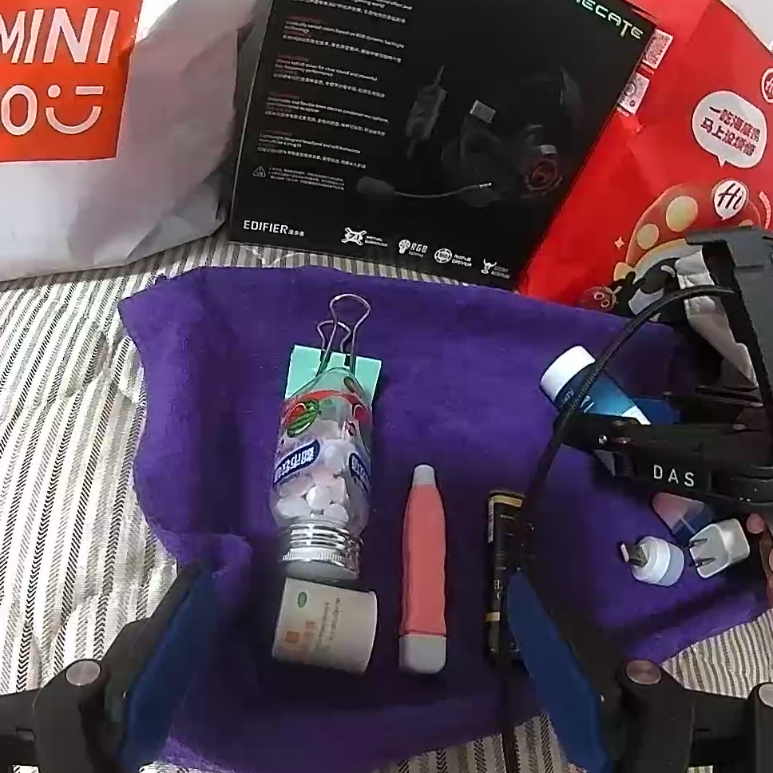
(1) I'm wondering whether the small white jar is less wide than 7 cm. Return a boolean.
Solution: True
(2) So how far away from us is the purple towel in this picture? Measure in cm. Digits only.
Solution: 26.0
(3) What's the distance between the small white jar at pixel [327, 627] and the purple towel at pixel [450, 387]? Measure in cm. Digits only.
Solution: 15.5
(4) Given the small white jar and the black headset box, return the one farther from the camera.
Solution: black headset box
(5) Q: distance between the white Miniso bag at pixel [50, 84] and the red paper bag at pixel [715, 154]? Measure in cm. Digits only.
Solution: 37.6
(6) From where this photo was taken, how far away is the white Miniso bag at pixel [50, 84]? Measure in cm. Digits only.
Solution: 13.0
